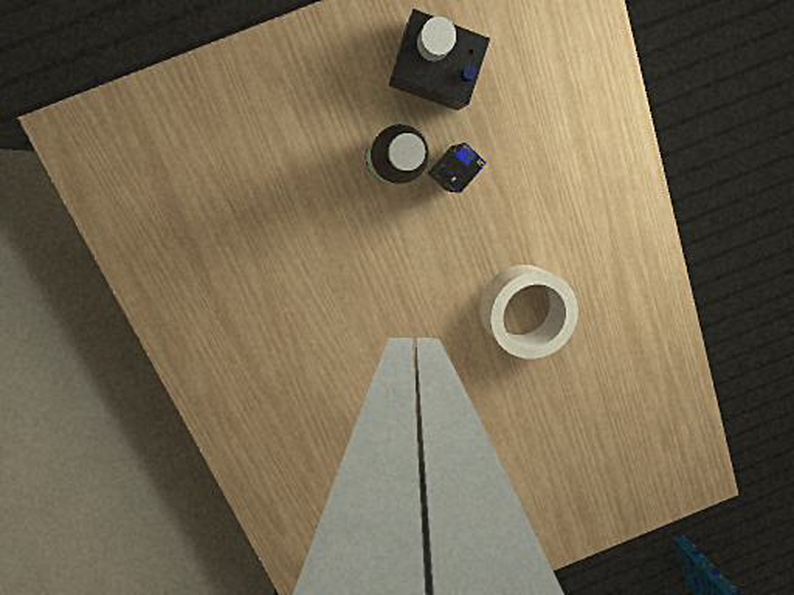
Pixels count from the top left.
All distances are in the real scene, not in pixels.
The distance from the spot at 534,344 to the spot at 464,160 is 23.7 centimeters.
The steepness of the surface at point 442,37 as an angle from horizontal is 0°.
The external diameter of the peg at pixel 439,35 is 3.3 centimeters.
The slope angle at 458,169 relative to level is 1°.
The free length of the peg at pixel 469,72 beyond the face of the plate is 1.5 centimeters.
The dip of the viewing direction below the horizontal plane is 75°.
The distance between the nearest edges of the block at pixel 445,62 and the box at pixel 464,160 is 4.0 centimeters.
